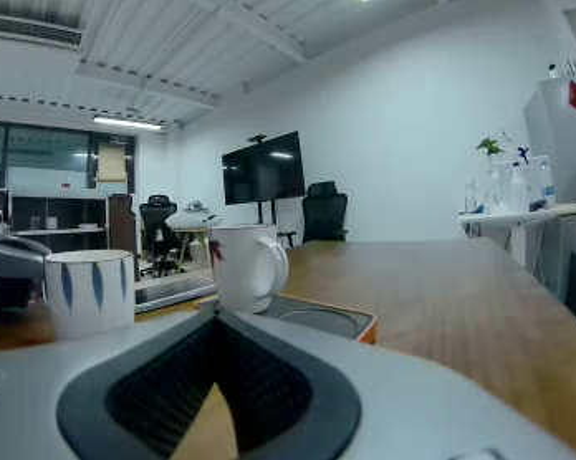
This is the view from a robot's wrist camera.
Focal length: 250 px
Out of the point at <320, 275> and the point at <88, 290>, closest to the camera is the point at <88, 290>.
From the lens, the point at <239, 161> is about 3.2 m away.
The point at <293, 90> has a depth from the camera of 3.0 m.
